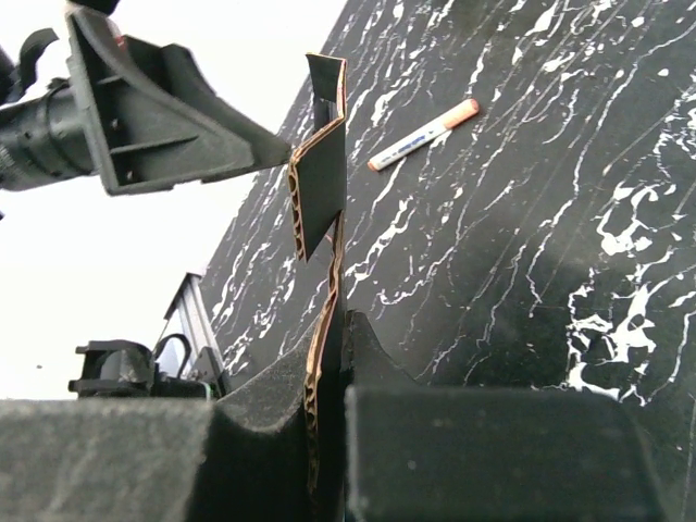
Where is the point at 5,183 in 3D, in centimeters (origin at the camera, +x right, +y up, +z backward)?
(-23.7, 5.4, -33.2)

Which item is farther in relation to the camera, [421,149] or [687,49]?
[421,149]

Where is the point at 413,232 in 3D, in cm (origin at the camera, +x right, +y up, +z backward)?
(5.4, 2.3, -38.4)

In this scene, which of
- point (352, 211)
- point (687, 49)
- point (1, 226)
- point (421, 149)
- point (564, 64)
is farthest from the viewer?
point (1, 226)

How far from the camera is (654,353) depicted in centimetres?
21.2

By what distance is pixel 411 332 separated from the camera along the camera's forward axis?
344mm

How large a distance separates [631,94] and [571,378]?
170 mm

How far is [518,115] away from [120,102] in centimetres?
26.1

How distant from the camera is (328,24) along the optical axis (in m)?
0.720

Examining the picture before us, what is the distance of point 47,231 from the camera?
0.692 m

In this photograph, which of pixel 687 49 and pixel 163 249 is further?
pixel 163 249

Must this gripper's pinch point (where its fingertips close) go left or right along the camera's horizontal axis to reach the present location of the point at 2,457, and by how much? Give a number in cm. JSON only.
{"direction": "left", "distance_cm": 2.0}

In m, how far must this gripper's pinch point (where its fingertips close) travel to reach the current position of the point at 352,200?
0.337

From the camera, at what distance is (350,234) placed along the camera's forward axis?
0.459m

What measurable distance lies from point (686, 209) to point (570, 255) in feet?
0.199

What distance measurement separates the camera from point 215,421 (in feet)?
0.133

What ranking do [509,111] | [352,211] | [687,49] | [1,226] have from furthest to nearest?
[1,226]
[352,211]
[509,111]
[687,49]

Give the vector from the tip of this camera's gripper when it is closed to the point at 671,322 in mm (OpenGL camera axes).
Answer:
(152, -9, -62)

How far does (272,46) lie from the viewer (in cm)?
70.5

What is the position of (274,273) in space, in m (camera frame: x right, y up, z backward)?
(-0.086, -0.015, -0.560)

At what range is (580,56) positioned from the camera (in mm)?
311

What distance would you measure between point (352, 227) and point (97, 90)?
0.249 meters

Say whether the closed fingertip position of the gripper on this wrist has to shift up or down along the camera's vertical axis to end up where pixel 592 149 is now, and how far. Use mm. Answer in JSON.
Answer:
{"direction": "up", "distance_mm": 86}

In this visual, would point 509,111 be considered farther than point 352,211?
No

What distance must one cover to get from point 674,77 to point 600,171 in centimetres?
6.1

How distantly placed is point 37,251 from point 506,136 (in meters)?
0.677

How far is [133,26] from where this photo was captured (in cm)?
63.3
